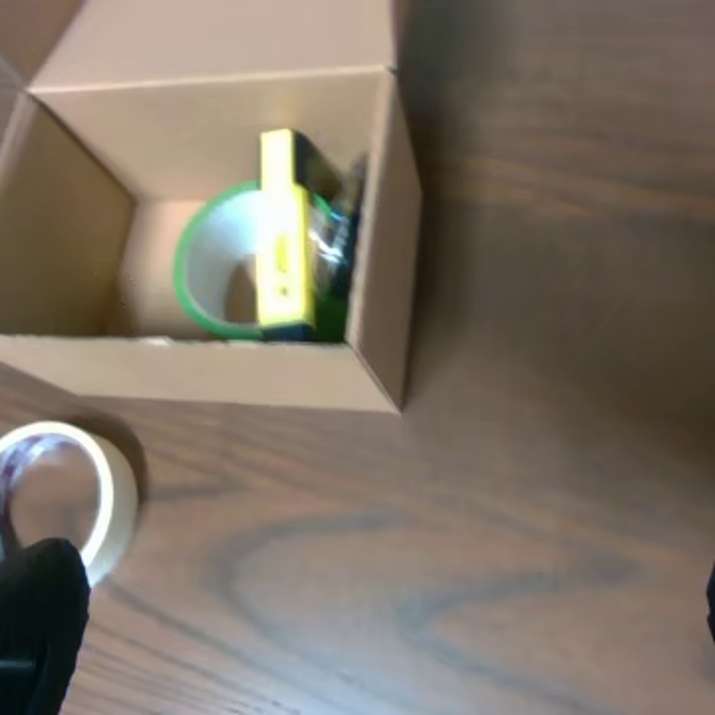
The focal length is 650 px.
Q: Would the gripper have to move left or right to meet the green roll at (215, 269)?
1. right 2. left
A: 2. left
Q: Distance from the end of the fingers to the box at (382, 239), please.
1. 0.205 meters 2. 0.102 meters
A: 1. 0.205 meters
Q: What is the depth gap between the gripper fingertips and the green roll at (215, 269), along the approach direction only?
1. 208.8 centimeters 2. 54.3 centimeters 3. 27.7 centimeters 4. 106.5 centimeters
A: 3. 27.7 centimeters
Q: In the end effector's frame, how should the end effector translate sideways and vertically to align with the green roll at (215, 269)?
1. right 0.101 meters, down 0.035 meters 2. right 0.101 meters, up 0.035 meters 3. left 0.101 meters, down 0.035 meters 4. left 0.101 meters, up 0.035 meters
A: 3. left 0.101 meters, down 0.035 meters
